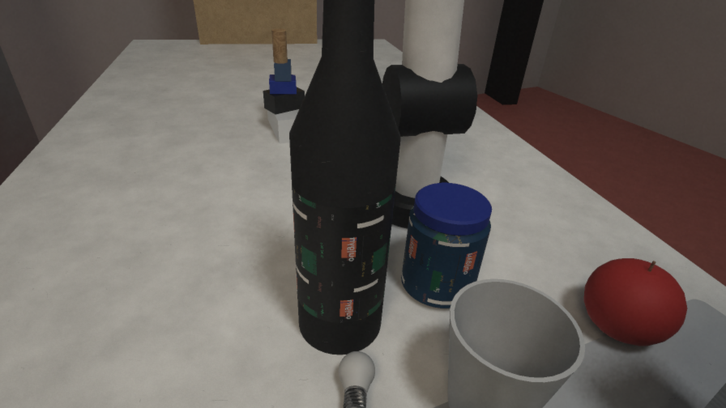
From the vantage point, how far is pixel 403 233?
0.50m

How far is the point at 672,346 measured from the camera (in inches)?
14.84

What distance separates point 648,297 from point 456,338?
190 mm

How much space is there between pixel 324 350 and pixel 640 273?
27.7 centimetres

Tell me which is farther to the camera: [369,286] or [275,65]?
[275,65]

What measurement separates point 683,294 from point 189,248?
0.48 metres

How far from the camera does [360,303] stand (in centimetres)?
32.5

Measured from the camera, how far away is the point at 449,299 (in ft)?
1.28

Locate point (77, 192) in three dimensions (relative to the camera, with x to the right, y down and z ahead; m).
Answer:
(-0.375, -0.015, 0.544)

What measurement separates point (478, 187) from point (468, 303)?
329mm

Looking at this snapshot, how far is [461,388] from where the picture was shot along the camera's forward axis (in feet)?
0.92

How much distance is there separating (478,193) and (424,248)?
0.243 ft

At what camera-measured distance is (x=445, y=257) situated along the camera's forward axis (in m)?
0.36

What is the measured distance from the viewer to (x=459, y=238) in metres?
0.35

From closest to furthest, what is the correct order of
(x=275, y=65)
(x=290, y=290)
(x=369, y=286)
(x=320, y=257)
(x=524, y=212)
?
1. (x=320, y=257)
2. (x=369, y=286)
3. (x=290, y=290)
4. (x=524, y=212)
5. (x=275, y=65)

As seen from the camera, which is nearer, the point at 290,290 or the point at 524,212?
the point at 290,290

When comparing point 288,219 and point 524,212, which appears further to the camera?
point 524,212

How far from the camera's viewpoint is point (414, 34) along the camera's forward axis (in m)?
0.42

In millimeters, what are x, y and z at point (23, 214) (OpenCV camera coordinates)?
(-408, 13, 497)

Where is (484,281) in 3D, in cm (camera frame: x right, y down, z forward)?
(9.0, 5.7, 30.6)

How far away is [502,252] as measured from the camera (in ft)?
1.58

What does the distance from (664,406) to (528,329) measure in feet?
0.43

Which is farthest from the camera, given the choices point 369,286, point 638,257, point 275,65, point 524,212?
point 275,65
